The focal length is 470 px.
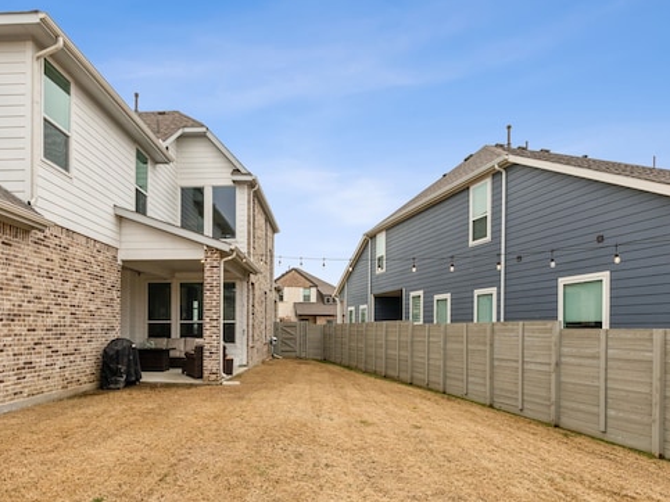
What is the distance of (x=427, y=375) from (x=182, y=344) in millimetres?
7321

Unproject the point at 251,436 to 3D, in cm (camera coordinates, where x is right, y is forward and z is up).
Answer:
(-108, 592, -239)

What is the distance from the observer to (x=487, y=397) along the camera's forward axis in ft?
31.6

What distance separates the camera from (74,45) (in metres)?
7.92

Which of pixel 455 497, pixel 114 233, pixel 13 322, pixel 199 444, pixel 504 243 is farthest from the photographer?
pixel 504 243

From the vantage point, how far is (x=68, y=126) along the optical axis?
28.0 ft

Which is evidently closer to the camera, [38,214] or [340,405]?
[38,214]

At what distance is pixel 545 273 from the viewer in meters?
11.2

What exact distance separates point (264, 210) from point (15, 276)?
13.2 m

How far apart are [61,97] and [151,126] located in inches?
296

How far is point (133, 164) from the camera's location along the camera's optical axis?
467 inches

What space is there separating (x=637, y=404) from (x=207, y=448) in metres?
5.48

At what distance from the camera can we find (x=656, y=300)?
8600 mm

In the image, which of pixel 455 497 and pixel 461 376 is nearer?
pixel 455 497

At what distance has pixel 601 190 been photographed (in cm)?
990

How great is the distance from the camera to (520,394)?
8590 millimetres

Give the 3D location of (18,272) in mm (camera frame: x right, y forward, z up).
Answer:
(-5139, 7178, -351)

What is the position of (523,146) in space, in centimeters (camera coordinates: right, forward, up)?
(646, 1676, 360)

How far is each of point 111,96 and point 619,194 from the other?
10.4 meters

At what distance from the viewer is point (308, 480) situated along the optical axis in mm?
4355

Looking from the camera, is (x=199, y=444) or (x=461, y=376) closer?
(x=199, y=444)

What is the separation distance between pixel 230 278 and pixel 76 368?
650cm

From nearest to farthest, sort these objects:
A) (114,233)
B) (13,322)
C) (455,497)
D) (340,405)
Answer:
(455,497) → (13,322) → (340,405) → (114,233)
